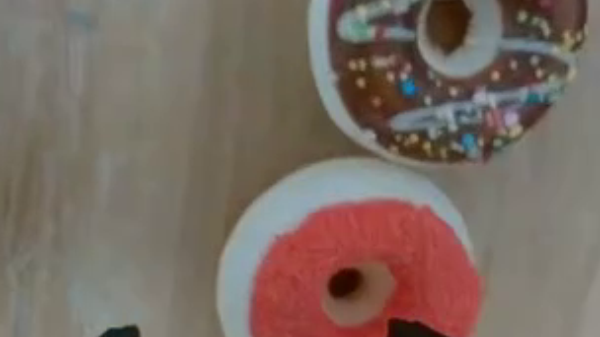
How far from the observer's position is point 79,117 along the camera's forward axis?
12.1cm

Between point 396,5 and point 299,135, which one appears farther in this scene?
point 299,135

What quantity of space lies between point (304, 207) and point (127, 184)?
37 mm

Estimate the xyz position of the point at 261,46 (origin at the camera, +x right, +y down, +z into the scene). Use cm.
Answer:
(-0.8, -2.4, 12.7)

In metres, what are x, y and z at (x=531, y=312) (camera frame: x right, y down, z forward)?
(0.054, 0.034, 0.158)

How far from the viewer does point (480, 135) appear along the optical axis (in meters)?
0.120

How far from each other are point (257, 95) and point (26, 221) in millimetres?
53

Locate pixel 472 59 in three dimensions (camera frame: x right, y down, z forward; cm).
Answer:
(3.0, -1.9, 12.2)

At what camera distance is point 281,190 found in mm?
125

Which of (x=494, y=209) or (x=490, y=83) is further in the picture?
(x=494, y=209)

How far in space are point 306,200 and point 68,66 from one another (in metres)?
0.052

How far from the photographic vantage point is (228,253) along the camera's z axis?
12.6 cm

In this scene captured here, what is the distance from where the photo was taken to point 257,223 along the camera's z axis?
0.401 feet

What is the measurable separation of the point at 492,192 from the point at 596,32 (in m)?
0.038

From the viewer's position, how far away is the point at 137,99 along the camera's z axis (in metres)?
0.123

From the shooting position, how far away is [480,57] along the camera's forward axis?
4.81 inches

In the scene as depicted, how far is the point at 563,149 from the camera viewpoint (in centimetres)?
15.0

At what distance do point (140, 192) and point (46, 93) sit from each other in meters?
0.027

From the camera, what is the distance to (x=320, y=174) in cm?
12.4

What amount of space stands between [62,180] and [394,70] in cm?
6.6
